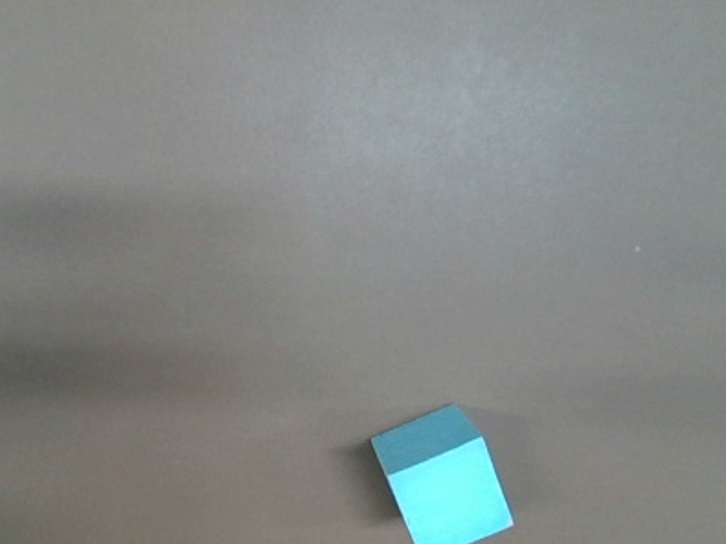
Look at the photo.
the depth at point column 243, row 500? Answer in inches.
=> 18 in
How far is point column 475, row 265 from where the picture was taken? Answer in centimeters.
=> 45 cm
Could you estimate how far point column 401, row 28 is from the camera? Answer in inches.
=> 16 in
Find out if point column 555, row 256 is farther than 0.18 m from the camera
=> Yes
